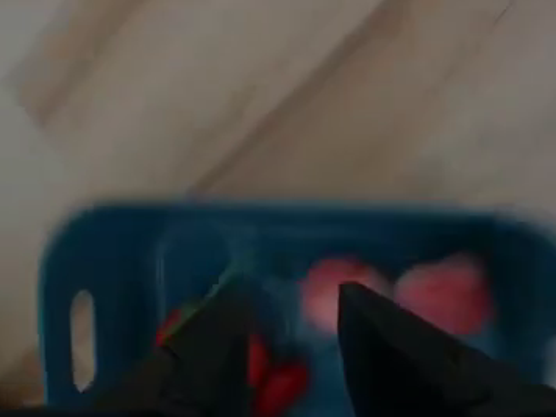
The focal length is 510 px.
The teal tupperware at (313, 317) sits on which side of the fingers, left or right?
right
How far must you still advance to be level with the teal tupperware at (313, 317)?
6.0 centimetres
